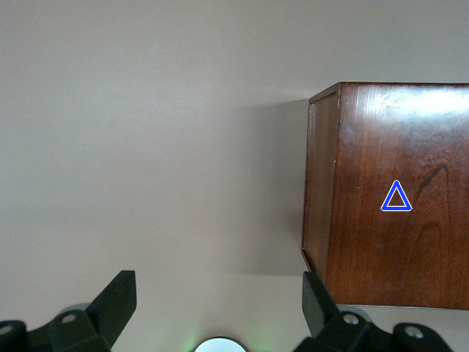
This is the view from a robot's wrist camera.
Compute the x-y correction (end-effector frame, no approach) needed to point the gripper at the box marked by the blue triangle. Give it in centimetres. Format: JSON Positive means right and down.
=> {"right_cm": 25, "down_cm": -2}
